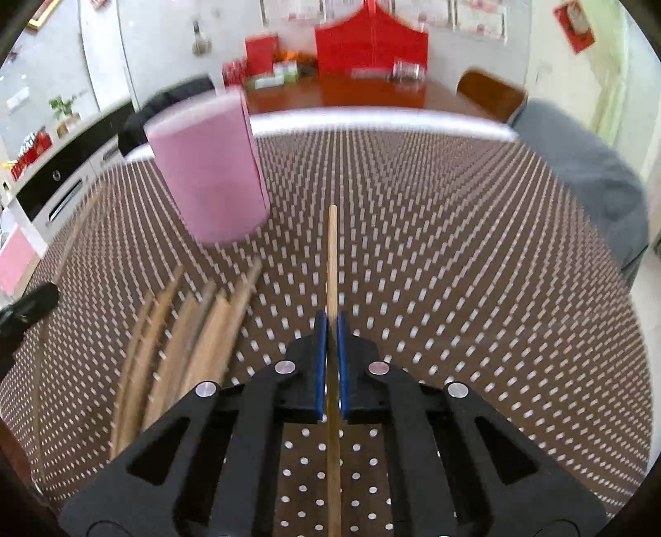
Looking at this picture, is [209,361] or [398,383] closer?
[398,383]

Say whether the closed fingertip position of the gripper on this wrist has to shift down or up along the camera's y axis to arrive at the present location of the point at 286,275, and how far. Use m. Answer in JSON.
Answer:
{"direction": "up", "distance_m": 0.022}

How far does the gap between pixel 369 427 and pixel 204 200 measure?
176 millimetres

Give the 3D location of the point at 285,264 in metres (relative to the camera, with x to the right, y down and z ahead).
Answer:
(-0.033, 0.007, 0.179)

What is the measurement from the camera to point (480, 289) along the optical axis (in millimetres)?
152

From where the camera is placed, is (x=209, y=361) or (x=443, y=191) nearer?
(x=209, y=361)

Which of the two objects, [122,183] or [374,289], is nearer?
[374,289]

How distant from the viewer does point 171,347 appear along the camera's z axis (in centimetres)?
13.5

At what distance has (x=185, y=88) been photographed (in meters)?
0.659

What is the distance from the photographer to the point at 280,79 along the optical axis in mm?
689

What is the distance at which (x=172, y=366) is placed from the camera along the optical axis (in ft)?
0.412

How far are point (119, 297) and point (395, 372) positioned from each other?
228 mm

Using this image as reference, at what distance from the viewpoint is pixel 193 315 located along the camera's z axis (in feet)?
0.495

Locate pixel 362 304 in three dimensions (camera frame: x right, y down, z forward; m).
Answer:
(0.019, 0.031, 0.154)

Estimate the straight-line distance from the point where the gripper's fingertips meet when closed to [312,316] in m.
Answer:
0.025

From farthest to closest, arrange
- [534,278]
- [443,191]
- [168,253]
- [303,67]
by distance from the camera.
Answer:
1. [303,67]
2. [443,191]
3. [168,253]
4. [534,278]

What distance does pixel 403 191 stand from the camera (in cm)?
22.7

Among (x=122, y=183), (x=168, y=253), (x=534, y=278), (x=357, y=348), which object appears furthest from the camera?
(x=122, y=183)

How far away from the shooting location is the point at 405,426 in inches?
2.04

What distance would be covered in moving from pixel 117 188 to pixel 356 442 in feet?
1.543

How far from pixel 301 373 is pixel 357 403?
0.073 feet

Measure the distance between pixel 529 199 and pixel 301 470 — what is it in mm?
313

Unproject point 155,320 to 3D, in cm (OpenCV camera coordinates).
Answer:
(-12.9, 4.8, 14.9)

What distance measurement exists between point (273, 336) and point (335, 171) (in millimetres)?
180

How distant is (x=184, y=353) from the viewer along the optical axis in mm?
133

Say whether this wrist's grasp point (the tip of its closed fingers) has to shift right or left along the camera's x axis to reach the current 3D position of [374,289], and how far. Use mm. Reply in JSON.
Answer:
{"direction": "right", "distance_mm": 26}

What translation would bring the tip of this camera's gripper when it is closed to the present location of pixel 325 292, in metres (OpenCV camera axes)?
(-0.005, -0.013, 0.033)
